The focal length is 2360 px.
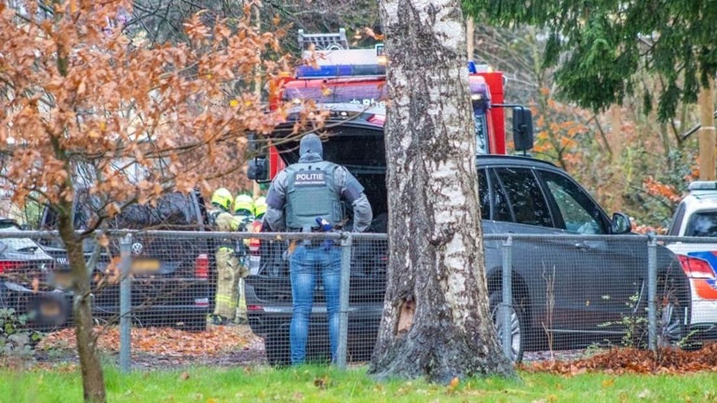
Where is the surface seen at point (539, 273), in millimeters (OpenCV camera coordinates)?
(1717, 687, 22422)

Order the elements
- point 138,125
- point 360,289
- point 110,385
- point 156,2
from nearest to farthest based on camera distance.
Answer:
1. point 138,125
2. point 110,385
3. point 360,289
4. point 156,2

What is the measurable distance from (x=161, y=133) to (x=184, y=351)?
6946 mm

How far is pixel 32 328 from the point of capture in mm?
17234

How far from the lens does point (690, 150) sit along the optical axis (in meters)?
61.0

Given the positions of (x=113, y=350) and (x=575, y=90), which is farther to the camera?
(x=575, y=90)

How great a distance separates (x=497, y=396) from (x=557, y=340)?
667 centimetres

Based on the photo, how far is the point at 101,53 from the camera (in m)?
12.5

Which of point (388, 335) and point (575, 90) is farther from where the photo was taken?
point (575, 90)

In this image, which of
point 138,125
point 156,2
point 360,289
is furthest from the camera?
point 156,2

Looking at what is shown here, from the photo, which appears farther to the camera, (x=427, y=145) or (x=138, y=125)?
(x=427, y=145)

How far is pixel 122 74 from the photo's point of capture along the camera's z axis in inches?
475

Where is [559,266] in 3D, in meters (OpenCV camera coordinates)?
(1.91, 0.62, 22.50)

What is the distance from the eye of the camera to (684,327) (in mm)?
23922

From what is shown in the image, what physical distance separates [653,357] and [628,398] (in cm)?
561

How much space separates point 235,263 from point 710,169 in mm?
27498

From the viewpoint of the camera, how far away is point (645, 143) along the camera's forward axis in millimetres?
67562

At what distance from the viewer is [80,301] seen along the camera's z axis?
12.4 metres

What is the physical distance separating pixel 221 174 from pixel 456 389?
4486mm

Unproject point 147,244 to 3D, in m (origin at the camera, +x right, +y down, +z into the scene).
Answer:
(-1.65, 0.34, 18.48)

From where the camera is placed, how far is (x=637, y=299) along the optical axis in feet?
76.2

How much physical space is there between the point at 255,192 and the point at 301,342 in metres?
34.8

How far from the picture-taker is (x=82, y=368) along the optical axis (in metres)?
12.9
